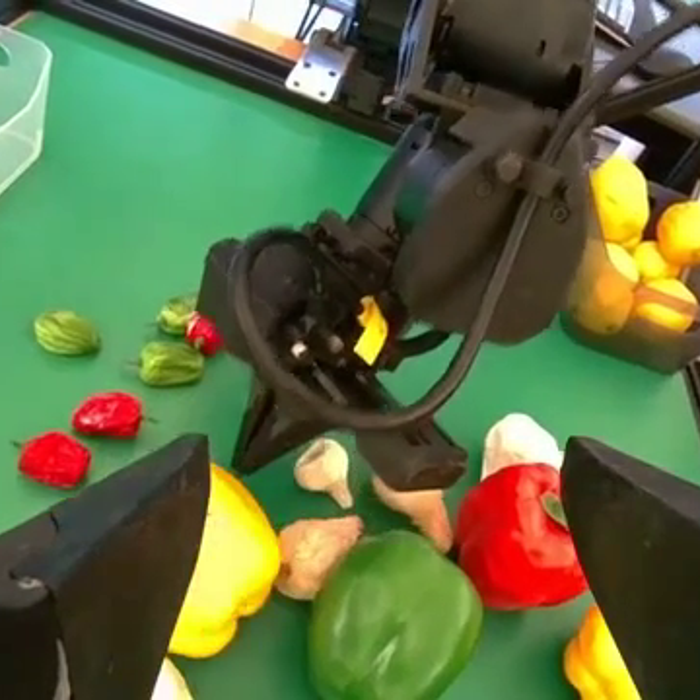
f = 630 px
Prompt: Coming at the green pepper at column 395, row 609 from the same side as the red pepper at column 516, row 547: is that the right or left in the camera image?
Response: right

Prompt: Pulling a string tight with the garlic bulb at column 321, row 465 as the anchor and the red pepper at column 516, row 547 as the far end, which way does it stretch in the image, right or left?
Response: right

